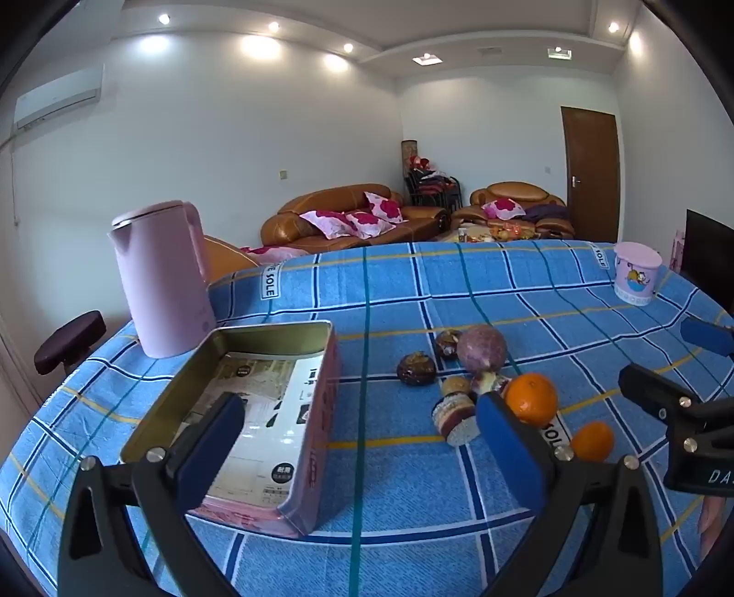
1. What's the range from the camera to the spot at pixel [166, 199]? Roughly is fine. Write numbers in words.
One hundred sixty-four centimetres.
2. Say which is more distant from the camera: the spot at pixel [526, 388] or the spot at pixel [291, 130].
The spot at pixel [291, 130].
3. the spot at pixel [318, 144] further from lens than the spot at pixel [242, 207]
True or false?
True.
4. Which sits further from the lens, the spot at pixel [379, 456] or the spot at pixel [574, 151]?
The spot at pixel [574, 151].
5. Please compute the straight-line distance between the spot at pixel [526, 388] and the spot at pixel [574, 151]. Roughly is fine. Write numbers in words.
Four hundred thirty-four centimetres.
